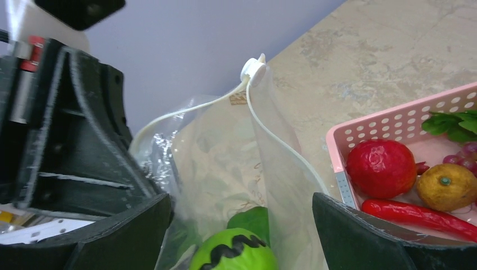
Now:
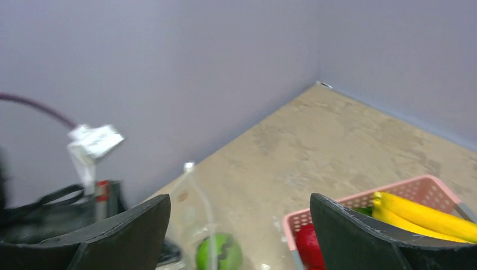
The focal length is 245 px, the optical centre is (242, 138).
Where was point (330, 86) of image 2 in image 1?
out of view
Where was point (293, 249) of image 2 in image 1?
[340, 170]
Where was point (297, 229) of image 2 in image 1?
[352, 149]
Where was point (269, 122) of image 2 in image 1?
[322, 27]
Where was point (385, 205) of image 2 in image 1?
out of view
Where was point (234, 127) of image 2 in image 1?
[277, 40]
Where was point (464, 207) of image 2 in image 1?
out of view
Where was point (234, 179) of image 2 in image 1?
[274, 99]
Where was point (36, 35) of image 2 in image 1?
out of view
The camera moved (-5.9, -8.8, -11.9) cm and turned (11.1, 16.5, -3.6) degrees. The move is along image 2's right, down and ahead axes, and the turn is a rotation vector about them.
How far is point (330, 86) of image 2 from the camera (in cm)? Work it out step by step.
In image 1: out of view, so can't triangulate
Depth by eye ≈ 83.6 cm
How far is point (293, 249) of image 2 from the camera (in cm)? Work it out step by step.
In image 1: (340, 170)
Lens distortion: small
Without the rotation = (340, 170) rotated by (-11.1, -16.5, 3.6) degrees = (264, 220)
Parallax in x = 264 - 293 = -29 px
Pixels from centre = 264 - 242 = 22 px
Depth = (focal length * move right - pixels from centre * move ahead) / parallax = (245 * (-5.9) - 22 * (-11.9)) / (-29) = (-1445.5 - (-261.8)) / (-29) = -1183.7 / (-29) = 40.8 cm
